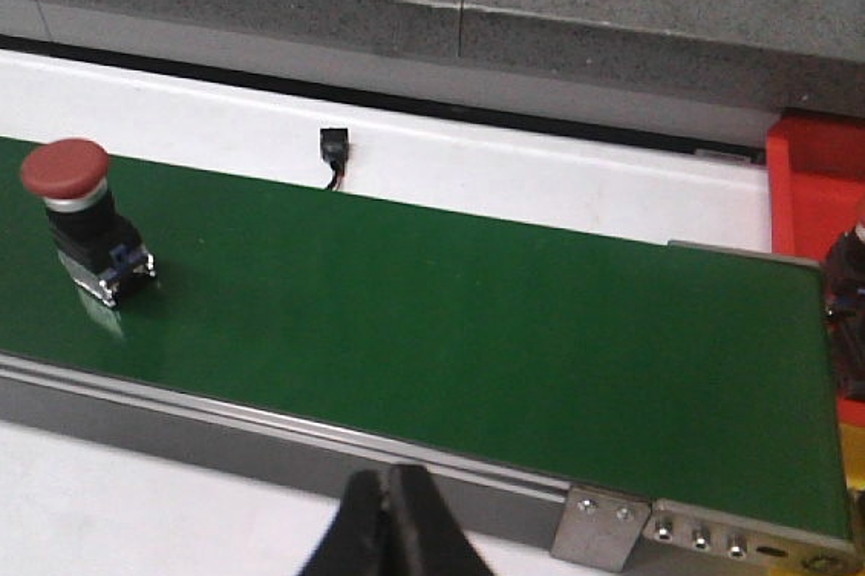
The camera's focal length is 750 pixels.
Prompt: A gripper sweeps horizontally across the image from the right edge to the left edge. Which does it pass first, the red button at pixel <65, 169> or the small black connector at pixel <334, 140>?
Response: the small black connector

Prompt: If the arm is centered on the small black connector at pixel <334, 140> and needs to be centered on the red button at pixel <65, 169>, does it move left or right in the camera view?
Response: left

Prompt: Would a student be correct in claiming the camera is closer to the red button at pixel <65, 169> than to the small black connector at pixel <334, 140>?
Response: yes

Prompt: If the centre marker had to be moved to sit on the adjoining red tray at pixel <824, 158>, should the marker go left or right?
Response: right

